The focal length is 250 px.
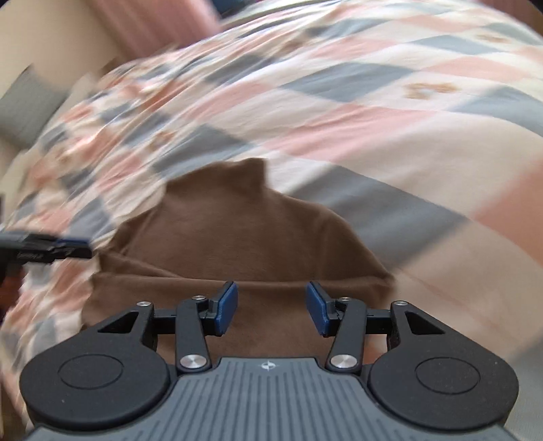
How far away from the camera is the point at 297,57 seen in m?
0.433

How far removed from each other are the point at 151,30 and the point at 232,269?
1881 mm

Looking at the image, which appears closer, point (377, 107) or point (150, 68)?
point (377, 107)

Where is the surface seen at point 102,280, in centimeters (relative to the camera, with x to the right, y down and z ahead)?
(-25.5, 7.7, 32.1)

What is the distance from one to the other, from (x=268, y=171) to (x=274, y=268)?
122mm

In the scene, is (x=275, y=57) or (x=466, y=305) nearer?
(x=466, y=305)

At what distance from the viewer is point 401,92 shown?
0.271 meters

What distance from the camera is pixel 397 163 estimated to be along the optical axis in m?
0.207

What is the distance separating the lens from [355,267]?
188mm

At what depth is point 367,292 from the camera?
176 mm

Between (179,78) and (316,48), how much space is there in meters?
0.395

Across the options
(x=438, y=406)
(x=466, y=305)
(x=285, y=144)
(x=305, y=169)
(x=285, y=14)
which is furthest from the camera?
(x=285, y=14)

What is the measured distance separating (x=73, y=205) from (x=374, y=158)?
2.313 feet

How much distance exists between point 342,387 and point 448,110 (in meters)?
0.292

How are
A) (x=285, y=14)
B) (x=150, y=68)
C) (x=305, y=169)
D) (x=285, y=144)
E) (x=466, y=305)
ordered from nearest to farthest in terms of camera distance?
(x=466, y=305), (x=305, y=169), (x=285, y=144), (x=285, y=14), (x=150, y=68)

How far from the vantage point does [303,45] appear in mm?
462

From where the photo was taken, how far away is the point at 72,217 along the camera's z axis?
477 mm

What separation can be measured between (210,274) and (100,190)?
0.415m

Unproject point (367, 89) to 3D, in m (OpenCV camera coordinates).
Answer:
(0.140, -0.204, 0.307)

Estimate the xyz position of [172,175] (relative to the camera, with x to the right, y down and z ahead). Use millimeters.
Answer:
(-158, -89, 386)

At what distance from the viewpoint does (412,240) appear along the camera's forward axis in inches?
6.96

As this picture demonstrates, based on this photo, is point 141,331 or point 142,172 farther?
point 142,172

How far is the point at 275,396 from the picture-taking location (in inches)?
1.81
